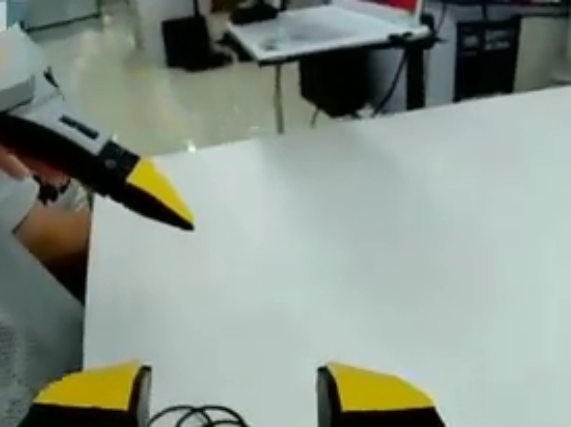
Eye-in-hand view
how far away is the point at (513, 278) from the camera in this shot
roughly 0.323 m

Tell which is farther away: the point at (480, 314) or the point at (320, 266).
the point at (320, 266)

Need depth of the point at (136, 139) from the camera.
roughly 2.159 m

how far is the point at (395, 218) from the point at (320, 266) in real life
roughly 0.095 m

Depth of the point at (395, 218) from the viewer?
roughly 0.404 m

How much distance separates the camera from the point at (148, 322)?
roughly 0.310 m

distance camera the point at (389, 274)
roughly 0.343 m

I want to know how far the point at (513, 278) is from the point at (389, 274).
roughly 0.106 m

